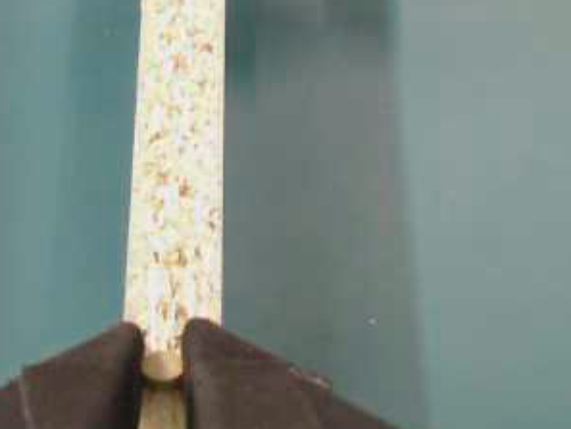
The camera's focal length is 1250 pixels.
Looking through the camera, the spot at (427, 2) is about 323mm away.
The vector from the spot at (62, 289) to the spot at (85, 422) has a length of 150mm.
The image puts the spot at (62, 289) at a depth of 260mm.
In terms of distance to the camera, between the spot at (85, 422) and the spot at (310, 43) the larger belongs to the spot at (310, 43).
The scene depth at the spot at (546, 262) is 275mm.
